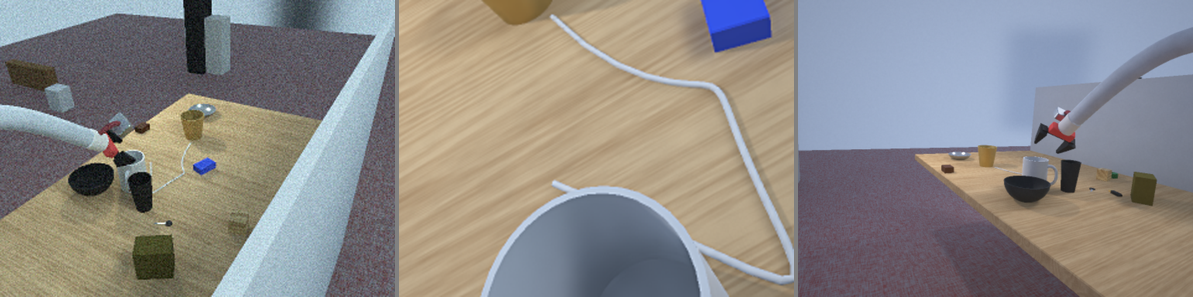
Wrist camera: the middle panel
### how far between the spot at (520,288) and the block @ (734,8)
Round it.
The distance of the spot at (520,288) from the block @ (734,8) is about 23 cm.

### Is the distance from the camera to the spot at (416,203) smaller than the distance from the camera to the block @ (734,8)? Yes or no?
no

### Which is farther away in this picture, the spot at (665,13) or the spot at (602,257)?
Ranking the spot at (665,13) and the spot at (602,257) by depth, the farther comes out as the spot at (665,13).

### How far away from the viewer does the spot at (414,267) sit? Round it.
The range from the camera to the spot at (414,267) is 31 cm.

### Say which is nearer to the lens: the spot at (427,88) or the spot at (520,288).
The spot at (427,88) and the spot at (520,288) differ in depth, and the closer of them is the spot at (520,288).

### please estimate depth for the spot at (551,293)
Round it.
The picture puts the spot at (551,293) at a depth of 20 cm.

### What is the true 3D distance from the spot at (551,293) to the spot at (602,257)? Round it.
The segment joining the spot at (551,293) and the spot at (602,257) has a length of 3 cm.

### How much is the distance from the spot at (414,267) to the spot at (665,13)? Round it.
The Euclidean distance from the spot at (414,267) to the spot at (665,13) measures 28 cm.

